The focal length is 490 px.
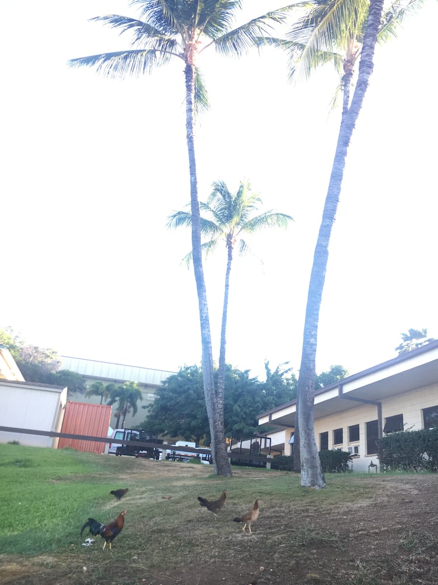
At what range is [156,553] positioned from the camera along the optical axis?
6152 mm

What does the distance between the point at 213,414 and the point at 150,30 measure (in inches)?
503

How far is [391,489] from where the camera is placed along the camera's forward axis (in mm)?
8695

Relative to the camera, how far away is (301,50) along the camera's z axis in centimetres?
1508

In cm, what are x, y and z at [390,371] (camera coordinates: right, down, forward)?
(526, 242, 1494)

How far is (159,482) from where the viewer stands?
1302cm

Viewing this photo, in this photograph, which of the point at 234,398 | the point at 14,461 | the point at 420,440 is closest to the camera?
the point at 420,440

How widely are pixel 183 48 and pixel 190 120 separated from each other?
2.53 meters

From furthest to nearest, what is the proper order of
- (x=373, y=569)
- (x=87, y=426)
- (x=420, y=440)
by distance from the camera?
(x=87, y=426), (x=420, y=440), (x=373, y=569)

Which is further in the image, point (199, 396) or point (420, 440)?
point (199, 396)

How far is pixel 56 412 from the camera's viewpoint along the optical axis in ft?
73.6

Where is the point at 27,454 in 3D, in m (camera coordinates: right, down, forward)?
(-6.71, 5.69, 17.12)

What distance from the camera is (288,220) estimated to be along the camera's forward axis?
23.7m

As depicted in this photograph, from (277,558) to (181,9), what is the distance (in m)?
15.9

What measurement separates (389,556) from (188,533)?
2.79 meters

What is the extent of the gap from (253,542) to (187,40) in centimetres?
1557

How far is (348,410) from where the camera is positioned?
21984 millimetres

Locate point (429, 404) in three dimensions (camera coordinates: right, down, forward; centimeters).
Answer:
(699, 371, 1620)

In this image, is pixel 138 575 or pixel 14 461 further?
pixel 14 461

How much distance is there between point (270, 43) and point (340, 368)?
3292 centimetres

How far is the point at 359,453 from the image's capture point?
20.1 metres

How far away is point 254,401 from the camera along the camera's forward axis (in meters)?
35.2

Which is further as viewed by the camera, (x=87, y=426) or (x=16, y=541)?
(x=87, y=426)
